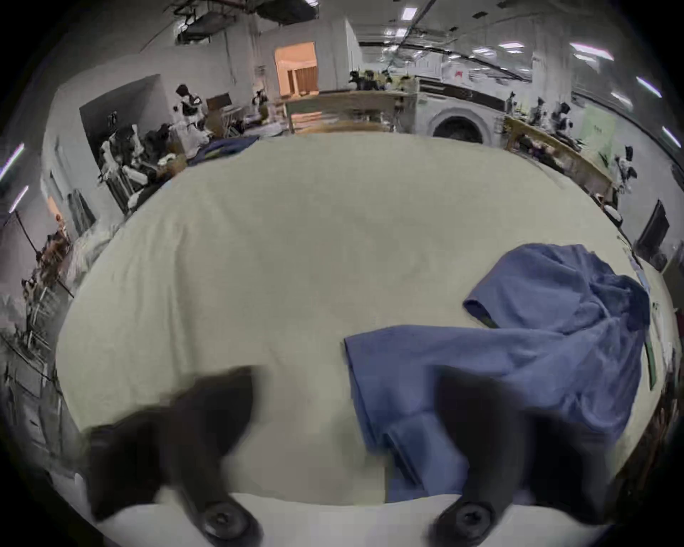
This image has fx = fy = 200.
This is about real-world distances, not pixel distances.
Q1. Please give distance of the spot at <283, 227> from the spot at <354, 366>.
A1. roughly 210 millimetres

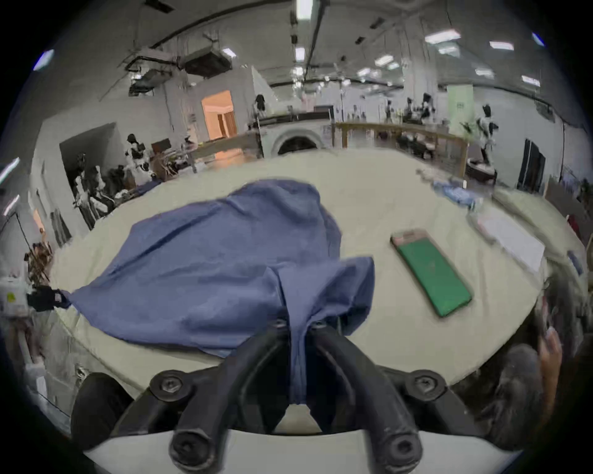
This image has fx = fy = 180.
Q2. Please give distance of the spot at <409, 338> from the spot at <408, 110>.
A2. roughly 5810 millimetres

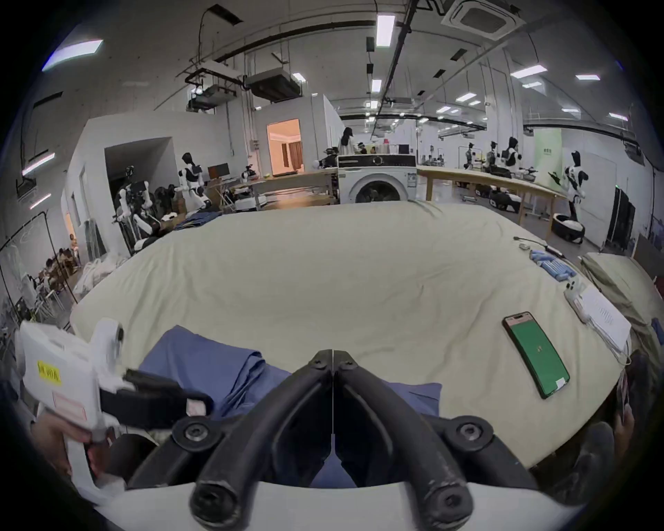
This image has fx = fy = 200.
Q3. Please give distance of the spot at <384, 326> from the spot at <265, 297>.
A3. roughly 234 millimetres

